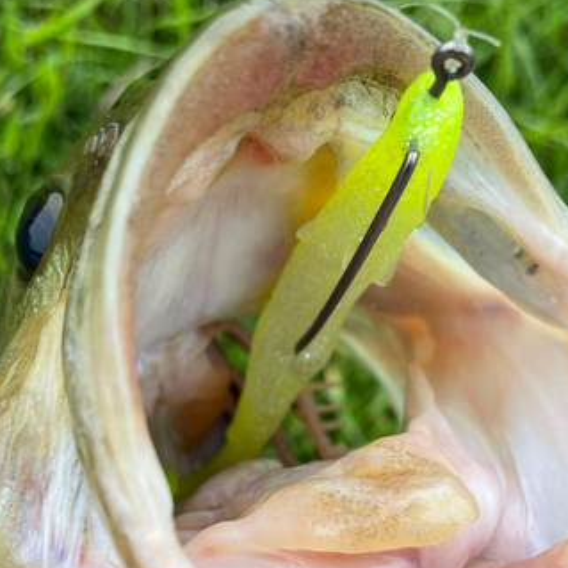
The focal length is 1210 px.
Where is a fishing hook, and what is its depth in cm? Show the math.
Pixel: (444, 73)
Opposite edges: (298, 351), (465, 45)
Size in the image = √((465 - 298)² + (351 - 45)²) = 349 px
True size ≈ 5.5 cm
Distance = focal length × true size / size in the image = 1210 × 5.5 / 349 = 19.1 cm
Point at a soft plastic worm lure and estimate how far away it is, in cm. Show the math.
Pixel: (346, 255)
Opposite edges: (182, 497), (470, 48)
Size in the image = √((470 - 182)² + (497 - 48)²) = 533 px
True size ≈ 9.5 cm
Distance = focal length × true size / size in the image = 1210 × 9.5 / 533 = 21.6 cm
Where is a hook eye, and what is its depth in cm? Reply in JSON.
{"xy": [451, 64], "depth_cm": 19.6}
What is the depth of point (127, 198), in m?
0.179
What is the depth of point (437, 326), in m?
0.263
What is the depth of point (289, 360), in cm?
25.2
